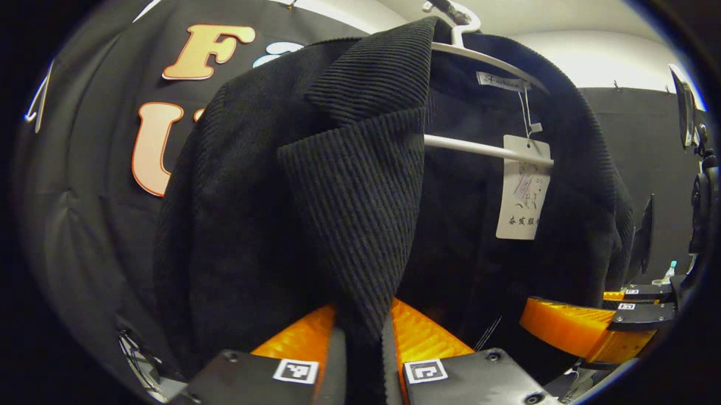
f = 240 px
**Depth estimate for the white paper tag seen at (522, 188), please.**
14.8 cm.

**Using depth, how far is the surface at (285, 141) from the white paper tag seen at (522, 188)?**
17.1 cm.

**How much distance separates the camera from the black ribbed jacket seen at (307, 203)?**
10.1 cm.

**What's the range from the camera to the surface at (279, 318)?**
12.4 cm.

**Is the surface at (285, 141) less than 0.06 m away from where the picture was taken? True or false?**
False.

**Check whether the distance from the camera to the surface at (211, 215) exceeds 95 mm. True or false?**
True.

